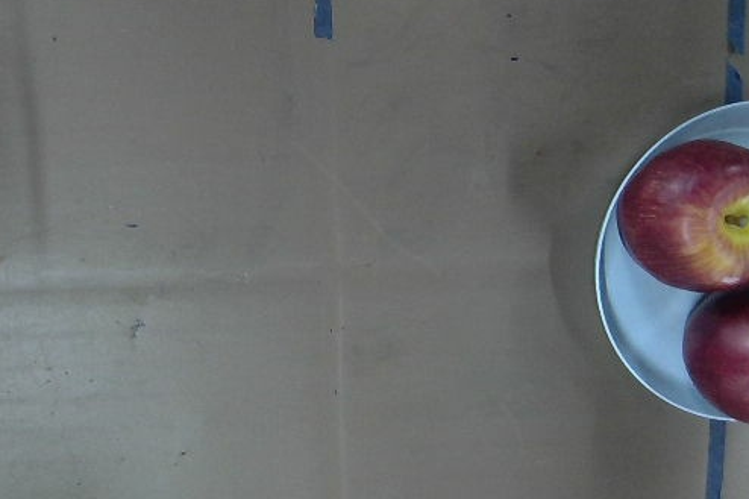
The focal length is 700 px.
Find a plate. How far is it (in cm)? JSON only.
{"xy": [645, 311], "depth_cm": 41.5}
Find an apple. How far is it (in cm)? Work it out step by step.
Pixel: (692, 208)
Opposite edges: (690, 141), (690, 288)
Apparent size = 288 − 141 = 147 px
Physical size ≈ 7.5 cm
Distance = focal length × physical size / apparent size = 700 × 7.5 / 147 = 35.7 cm
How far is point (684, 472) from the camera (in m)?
0.438
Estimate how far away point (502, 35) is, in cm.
39.8
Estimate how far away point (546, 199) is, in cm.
41.2
